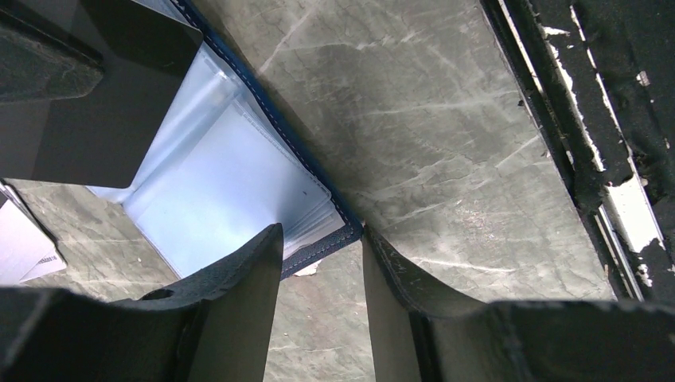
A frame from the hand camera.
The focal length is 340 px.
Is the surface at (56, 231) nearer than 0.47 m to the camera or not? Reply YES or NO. YES.
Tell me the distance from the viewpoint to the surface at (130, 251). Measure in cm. About 19.3 cm.
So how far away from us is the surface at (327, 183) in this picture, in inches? About 5.7 in.
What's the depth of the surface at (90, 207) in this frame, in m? About 0.187 m.
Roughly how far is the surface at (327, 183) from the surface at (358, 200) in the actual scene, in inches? About 0.6 in.
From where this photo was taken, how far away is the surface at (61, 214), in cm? About 19.4 cm.
